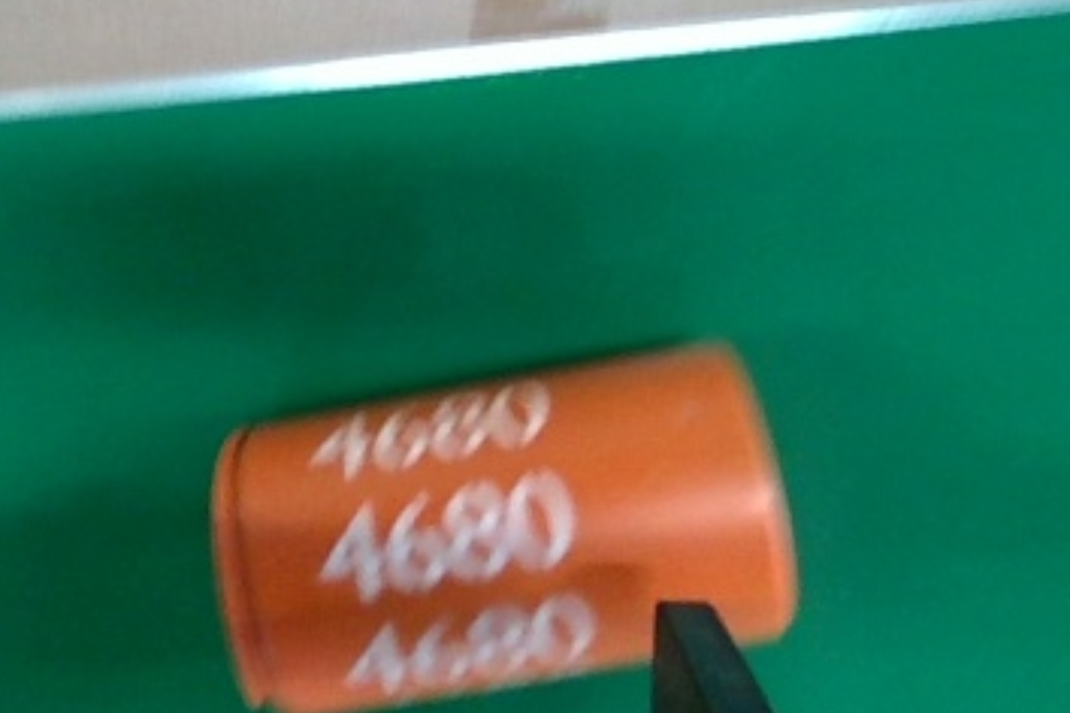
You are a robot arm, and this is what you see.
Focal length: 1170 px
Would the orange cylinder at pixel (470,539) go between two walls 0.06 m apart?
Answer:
Yes.
